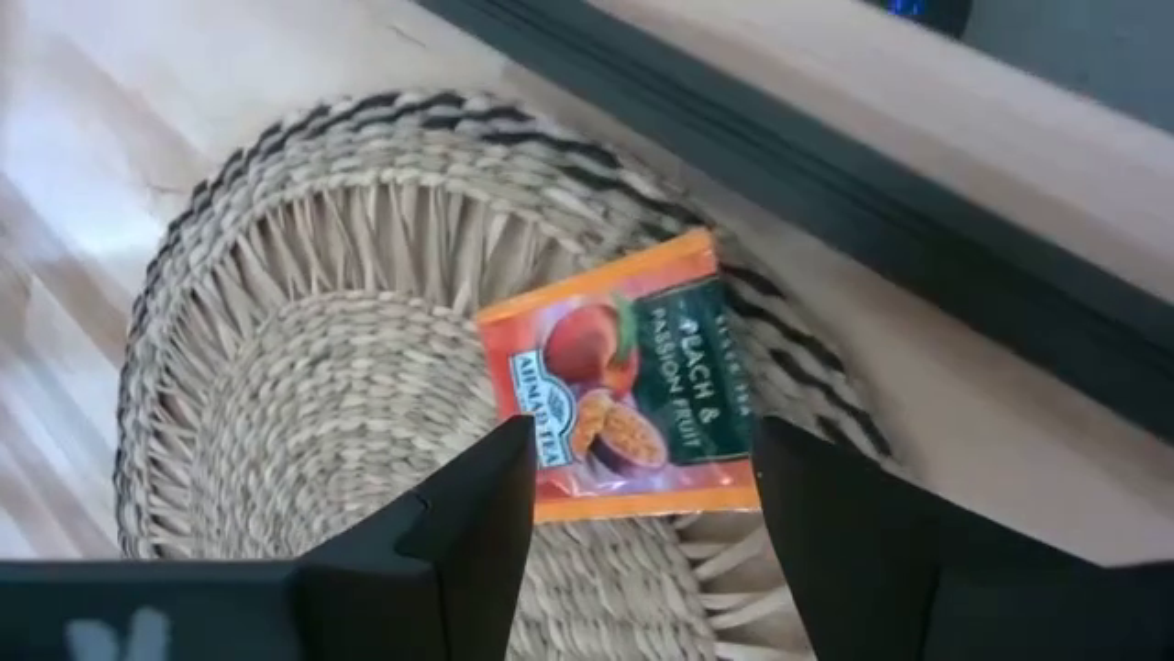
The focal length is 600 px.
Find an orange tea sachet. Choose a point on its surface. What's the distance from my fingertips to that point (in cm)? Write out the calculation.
Where the fingertips would meet: pixel (648, 437), depth ≈ 10.9 cm
Orange tea sachet: pixel (613, 360), depth ≈ 15.0 cm
Ahead = object depth - fingertip depth = 15.0 - 10.9 = 4.1 cm
Right of the fingertips ≈ -0.5 cm
Down from the fingertips ≈ -1.2 cm
Straight-line distance = √(ahead² + right² + down²) = √(4.1² + (-0.5)² + (-1.2)²) = 4.3 cm
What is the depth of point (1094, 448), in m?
0.12
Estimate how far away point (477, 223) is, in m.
0.18
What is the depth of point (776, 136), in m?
0.12
